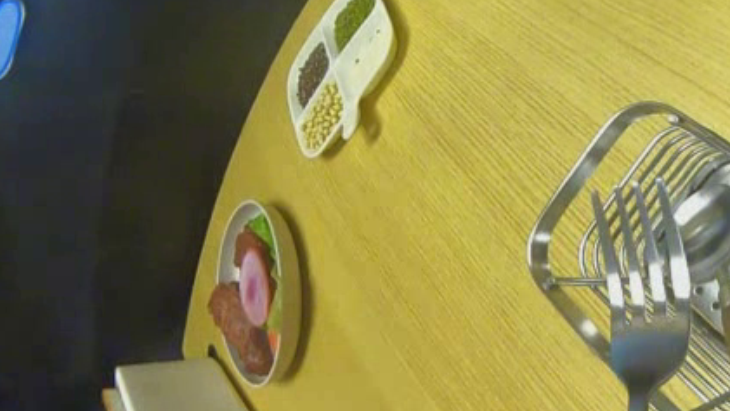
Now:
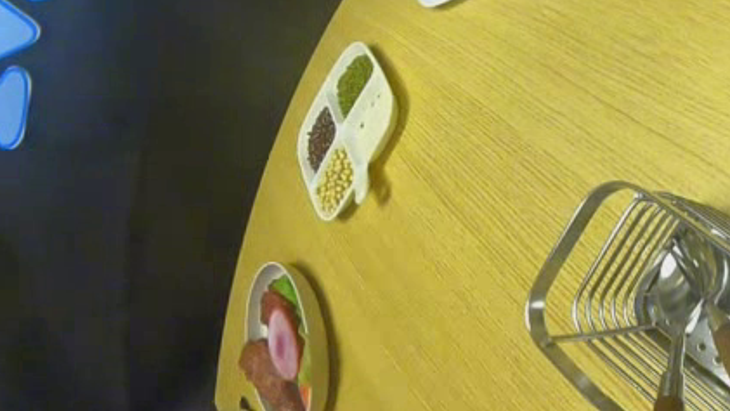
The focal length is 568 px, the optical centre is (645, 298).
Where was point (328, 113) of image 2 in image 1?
[323, 48]
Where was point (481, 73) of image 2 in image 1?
[490, 10]
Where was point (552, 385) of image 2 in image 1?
[542, 343]
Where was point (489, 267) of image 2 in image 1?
[482, 211]
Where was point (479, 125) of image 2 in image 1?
[483, 63]
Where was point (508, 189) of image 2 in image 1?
[509, 129]
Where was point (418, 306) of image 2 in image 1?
[400, 251]
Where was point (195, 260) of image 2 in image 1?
[173, 202]
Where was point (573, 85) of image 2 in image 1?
[590, 24]
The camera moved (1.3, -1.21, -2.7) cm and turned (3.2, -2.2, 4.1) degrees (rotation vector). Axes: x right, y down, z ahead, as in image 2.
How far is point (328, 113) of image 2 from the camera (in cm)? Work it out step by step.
In image 1: (323, 48)
Lens distortion: too large to triangulate
Depth by eye ≈ 51.5 cm
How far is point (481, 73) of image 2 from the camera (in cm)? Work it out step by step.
In image 1: (490, 10)
Lens distortion: too large to triangulate
Depth by eye ≈ 39.7 cm
